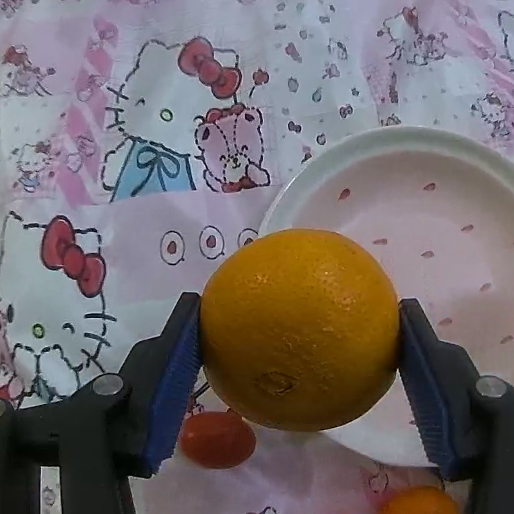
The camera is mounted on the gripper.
Moving the red cherry tomato near <217, 438> over to the orange near <299, 329> requires a horizontal shift in the frame to the right.
the depth move for the orange near <299, 329> to reach the red cherry tomato near <217, 438>, relative to the camera, is farther
The red cherry tomato near <217, 438> is the target; the vertical direction the orange near <299, 329> needs to travel in the image is down.
